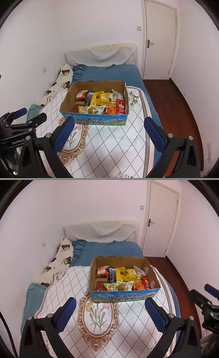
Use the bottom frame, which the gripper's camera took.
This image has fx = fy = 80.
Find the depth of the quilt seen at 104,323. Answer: about 0.343 meters
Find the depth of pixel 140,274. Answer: about 0.466 meters
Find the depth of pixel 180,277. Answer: about 1.536 meters
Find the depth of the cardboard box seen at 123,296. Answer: about 0.354 meters
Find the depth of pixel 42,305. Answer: about 0.402 meters
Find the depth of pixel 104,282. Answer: about 0.469 meters
